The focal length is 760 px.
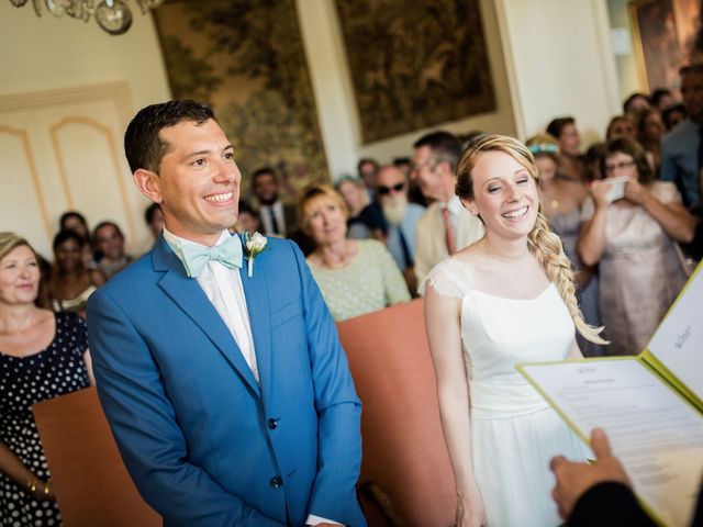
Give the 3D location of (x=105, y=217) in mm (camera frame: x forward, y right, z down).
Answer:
(9922, -3211, -596)

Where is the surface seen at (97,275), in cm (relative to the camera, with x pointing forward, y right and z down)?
(823, -276, 13)

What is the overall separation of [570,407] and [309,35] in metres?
10.4

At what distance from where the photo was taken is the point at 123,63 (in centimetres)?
1003

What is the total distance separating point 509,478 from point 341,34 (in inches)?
371

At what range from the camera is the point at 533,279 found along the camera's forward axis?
2.58 metres

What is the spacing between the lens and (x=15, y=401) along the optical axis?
11.5ft

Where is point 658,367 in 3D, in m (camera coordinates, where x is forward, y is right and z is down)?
(1.73, 0.70, 0.24)

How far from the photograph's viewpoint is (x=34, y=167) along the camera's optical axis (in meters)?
9.61

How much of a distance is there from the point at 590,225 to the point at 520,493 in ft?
8.44

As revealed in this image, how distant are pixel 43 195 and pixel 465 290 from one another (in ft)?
27.5

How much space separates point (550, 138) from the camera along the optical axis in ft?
17.5

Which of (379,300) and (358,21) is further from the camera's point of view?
(358,21)

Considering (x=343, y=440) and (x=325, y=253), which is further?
(x=325, y=253)

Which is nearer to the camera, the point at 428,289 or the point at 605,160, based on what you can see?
the point at 428,289

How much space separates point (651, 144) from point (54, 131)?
7.13 metres

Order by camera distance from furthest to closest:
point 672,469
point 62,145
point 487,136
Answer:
point 62,145
point 487,136
point 672,469

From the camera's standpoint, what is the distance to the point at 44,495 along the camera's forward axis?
11.3 feet

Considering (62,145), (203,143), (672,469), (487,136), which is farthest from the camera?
(62,145)

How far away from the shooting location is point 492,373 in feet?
8.16

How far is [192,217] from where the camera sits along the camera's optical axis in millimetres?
2182

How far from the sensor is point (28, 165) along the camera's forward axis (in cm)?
957

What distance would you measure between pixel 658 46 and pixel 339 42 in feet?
14.5
